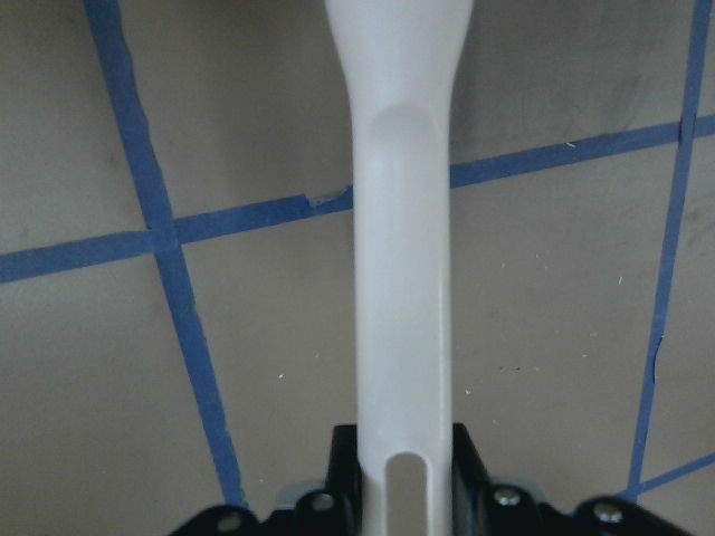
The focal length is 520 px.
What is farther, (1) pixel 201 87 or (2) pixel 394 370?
(1) pixel 201 87

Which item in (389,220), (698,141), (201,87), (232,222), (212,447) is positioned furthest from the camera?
(698,141)

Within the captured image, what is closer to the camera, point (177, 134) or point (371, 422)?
point (371, 422)

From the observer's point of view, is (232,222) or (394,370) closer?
(394,370)

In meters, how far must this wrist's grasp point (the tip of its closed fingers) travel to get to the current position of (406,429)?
0.04

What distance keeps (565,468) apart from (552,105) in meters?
0.22

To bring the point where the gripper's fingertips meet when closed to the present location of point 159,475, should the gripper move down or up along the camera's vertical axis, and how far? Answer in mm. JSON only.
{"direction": "down", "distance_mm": 32}

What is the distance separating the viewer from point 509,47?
206 millimetres

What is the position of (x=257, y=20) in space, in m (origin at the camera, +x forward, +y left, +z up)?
(0.174, 0.034, 0.084)

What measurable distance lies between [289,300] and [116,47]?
110 mm

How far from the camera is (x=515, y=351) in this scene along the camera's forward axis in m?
0.27

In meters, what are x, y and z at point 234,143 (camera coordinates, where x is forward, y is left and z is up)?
(0.186, 0.045, 0.045)

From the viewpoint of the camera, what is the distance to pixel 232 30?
17.3 centimetres

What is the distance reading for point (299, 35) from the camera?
7.08 inches

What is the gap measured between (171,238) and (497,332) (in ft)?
0.53

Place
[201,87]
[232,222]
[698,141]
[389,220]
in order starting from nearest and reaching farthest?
[389,220]
[201,87]
[232,222]
[698,141]

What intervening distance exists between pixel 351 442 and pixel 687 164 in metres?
0.23

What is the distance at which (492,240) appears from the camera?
23.8 centimetres

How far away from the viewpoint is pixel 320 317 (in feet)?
0.73

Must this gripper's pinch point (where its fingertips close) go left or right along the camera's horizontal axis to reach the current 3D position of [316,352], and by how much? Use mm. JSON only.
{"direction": "left", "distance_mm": 31}

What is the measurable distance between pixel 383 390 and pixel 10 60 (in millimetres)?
148

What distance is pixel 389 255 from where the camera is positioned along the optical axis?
12.2 cm

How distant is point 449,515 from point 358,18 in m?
0.12

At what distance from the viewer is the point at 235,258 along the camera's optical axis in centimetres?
20.2

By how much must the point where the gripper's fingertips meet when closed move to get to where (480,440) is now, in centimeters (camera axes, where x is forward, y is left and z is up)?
(12.4, -5.5, -3.6)

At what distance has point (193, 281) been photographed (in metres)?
0.20

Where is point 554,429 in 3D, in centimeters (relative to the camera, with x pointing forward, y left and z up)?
(30.1, -11.4, -9.3)
